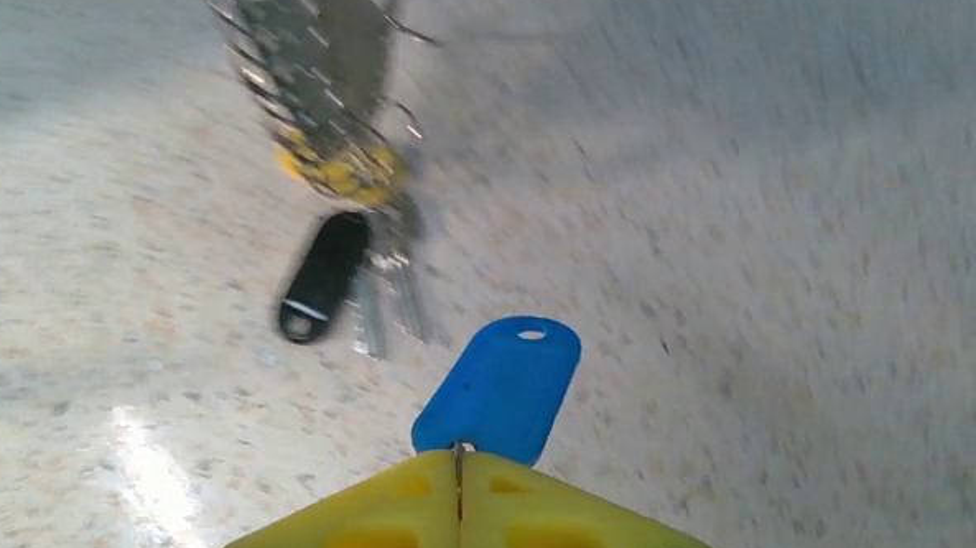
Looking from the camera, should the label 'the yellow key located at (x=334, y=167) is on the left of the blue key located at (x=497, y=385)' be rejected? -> No
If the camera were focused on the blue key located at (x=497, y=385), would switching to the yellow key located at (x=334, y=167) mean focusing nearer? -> No
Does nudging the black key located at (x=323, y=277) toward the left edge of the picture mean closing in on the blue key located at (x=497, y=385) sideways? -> No
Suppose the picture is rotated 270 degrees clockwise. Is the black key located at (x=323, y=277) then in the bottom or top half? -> Bottom
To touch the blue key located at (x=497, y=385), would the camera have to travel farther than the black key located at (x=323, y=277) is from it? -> No
